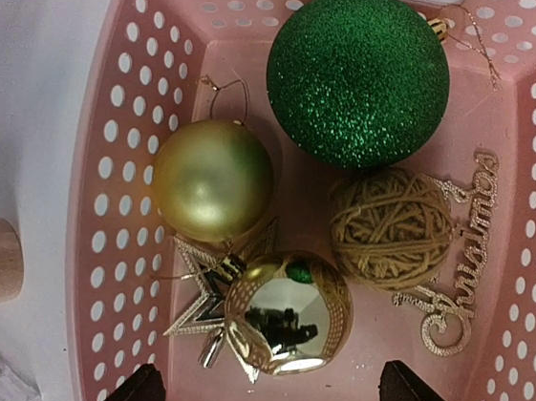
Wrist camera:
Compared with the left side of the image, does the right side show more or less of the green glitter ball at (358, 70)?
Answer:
More
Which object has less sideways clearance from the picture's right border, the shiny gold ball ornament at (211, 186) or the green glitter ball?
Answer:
The green glitter ball
